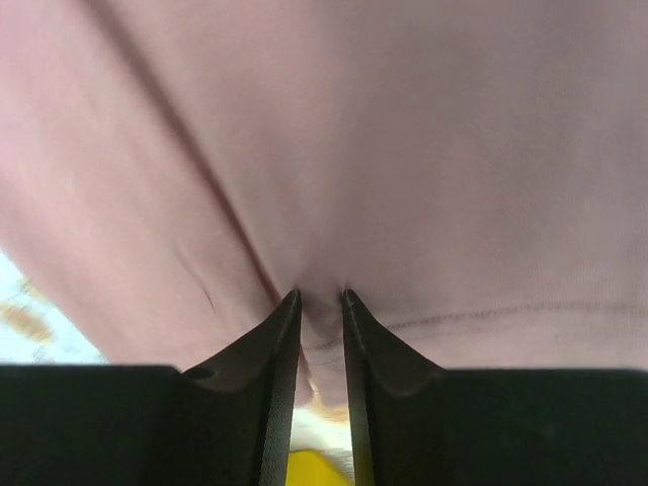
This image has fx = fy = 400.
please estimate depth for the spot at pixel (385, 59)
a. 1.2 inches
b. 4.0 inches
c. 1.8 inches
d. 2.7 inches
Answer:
b
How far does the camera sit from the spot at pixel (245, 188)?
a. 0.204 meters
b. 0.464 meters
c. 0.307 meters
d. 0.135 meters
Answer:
d
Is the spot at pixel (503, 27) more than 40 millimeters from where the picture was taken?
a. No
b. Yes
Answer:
b
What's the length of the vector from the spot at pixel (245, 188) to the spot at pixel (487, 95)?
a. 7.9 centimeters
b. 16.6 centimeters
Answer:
a
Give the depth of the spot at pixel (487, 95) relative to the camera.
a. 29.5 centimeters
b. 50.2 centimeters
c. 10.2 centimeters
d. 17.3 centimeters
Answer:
c
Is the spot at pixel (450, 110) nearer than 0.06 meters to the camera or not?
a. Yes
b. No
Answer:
b
